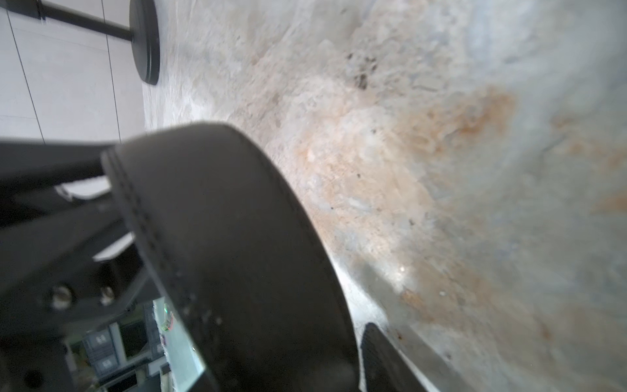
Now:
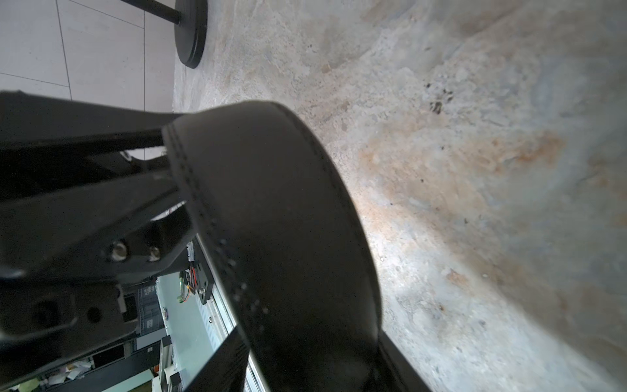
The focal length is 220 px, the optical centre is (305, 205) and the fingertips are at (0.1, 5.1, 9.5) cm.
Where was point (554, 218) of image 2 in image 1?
[517, 209]
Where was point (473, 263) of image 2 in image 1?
[426, 277]
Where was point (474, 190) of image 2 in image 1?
[416, 181]
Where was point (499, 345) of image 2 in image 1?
[472, 388]
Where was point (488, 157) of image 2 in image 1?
[425, 135]
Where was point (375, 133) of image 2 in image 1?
[306, 125]
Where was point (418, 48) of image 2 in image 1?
[334, 13]
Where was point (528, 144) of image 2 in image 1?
[470, 110]
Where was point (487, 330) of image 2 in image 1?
[454, 367]
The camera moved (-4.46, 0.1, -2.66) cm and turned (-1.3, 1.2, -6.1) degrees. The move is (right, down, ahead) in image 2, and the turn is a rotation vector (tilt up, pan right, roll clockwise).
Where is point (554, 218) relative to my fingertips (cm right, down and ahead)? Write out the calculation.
Same point in image 1: (517, 209)
Lens distortion: small
Corrected for the turn = (517, 209) rotated by (1.3, -1.2, 6.1) degrees = (507, 226)
Disparity in x = 507 - 554 = -47 px
Pixels from centre = 507 - 305 = 202 px
Depth = (focal length * move right - pixels from centre * move ahead) / disparity = (220 * (-4.46) - 202 * (-2.66)) / (-47) = (-981.2 - (-537.32)) / (-47) = -443.88 / (-47) = 9.4 cm
Right of the camera = (x - centre x) * depth / focal length = (554 - 305) * 9.4 / 220 = 10.6 cm
Down from the camera = (y - centre y) * depth / focal length = (218 - 205) * 9.4 / 220 = 0.6 cm
Offset = (right, down, depth) - fingertips = (10.6, 0.6, 9.4) - (0.1, 5.1, 9.5) = (10.5, -4.5, -0.1) cm
Would the fingertips close on that exact spot? no
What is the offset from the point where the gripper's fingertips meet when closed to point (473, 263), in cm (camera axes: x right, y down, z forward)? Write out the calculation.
Same point in image 1: (426, 277)
Lens distortion: small
Corrected for the turn = (426, 277) rotated by (1.3, -1.2, 6.1) degrees = (411, 283)
Disparity in x = 411 - 473 = -62 px
Pixels from centre = 411 - 305 = 106 px
Depth = (focal length * move right - pixels from centre * move ahead) / disparity = (220 * (-4.46) - 106 * (-2.66)) / (-62) = (-981.2 - (-281.96)) / (-62) = -699.24 / (-62) = 11.3 cm
Right of the camera: about 8.7 cm
Down from the camera: about 2.8 cm
Offset = (right, down, depth) - fingertips = (8.7, 2.8, 11.3) - (0.1, 5.1, 9.5) = (8.6, -2.3, 1.8) cm
Would the fingertips close on that exact spot? no
